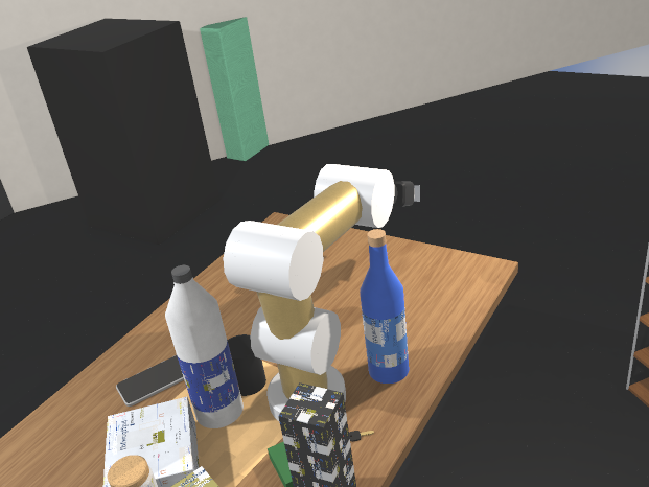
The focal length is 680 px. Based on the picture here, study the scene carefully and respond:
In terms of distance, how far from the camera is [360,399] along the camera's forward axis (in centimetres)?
122.4

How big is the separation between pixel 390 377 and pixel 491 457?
112.8 cm

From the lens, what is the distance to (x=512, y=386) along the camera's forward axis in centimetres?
244.3

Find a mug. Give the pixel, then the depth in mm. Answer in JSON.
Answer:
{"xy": [247, 366], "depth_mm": 1231}

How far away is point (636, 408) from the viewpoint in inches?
90.21

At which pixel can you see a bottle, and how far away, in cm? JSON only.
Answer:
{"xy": [384, 316], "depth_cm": 116.7}

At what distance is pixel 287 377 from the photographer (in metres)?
1.16

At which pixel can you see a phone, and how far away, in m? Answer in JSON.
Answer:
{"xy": [151, 381], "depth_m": 1.319}

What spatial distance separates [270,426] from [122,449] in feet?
0.82

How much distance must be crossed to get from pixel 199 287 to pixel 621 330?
2052 mm

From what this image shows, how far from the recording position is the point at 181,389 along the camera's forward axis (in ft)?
4.28

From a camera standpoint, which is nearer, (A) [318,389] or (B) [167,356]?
(A) [318,389]

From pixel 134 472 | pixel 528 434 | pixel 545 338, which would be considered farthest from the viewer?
pixel 545 338

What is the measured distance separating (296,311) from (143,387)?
1.377ft

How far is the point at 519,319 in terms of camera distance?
9.020 ft

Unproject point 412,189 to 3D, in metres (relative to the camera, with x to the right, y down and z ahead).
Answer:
(0.183, -0.112, 1.413)

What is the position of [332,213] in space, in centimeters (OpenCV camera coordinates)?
(1.4, -5.0, 113.3)

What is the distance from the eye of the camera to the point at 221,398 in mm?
1175

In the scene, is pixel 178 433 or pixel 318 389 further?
pixel 178 433

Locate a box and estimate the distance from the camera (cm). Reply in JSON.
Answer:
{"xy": [318, 440], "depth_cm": 91.8}

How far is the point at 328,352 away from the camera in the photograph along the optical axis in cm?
114.6
